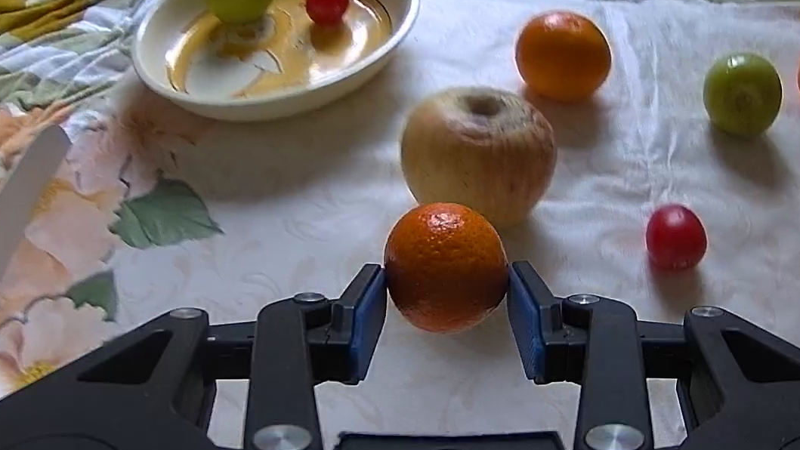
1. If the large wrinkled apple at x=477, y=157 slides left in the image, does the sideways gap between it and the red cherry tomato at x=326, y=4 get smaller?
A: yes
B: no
A
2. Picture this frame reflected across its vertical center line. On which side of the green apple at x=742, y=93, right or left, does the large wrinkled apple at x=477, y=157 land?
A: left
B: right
B
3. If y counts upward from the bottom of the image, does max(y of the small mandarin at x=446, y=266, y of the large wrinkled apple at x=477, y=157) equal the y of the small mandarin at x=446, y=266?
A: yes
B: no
B
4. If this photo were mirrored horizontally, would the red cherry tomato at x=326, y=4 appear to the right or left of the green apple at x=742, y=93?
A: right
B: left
A
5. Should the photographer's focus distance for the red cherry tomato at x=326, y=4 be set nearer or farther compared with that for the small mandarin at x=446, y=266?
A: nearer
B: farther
B
